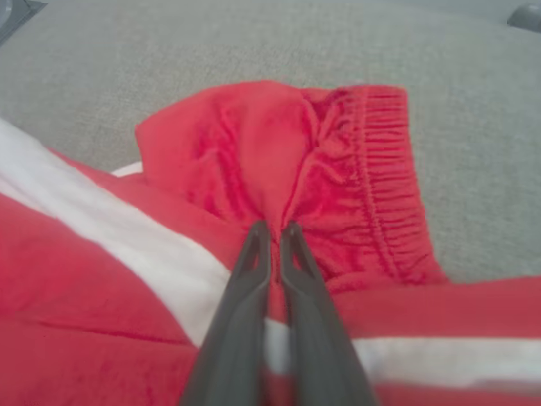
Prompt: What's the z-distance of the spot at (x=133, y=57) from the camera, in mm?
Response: I'd say 175mm.

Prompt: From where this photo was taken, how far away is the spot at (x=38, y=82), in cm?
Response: The depth is 17.0cm.

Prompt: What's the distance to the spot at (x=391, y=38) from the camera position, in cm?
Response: Depth: 18.2cm.

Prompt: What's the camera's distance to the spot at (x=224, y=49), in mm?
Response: 175mm, roughly.

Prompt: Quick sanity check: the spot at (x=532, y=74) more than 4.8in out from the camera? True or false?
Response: True

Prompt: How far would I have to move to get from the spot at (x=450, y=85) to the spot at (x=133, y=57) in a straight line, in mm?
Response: ~171mm

